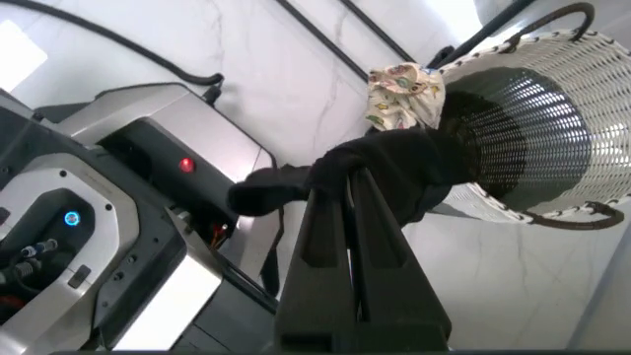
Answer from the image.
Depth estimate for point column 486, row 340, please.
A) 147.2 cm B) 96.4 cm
B
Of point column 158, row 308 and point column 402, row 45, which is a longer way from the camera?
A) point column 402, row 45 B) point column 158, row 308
A
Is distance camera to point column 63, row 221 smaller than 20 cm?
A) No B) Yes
A
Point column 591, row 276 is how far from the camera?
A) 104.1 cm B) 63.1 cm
A
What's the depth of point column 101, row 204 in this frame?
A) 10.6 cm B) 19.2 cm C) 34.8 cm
C
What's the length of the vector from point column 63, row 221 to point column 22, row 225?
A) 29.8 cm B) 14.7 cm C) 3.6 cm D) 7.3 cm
C
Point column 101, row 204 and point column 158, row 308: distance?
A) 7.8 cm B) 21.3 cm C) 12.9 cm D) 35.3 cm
C
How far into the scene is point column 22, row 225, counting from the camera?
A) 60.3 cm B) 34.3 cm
B
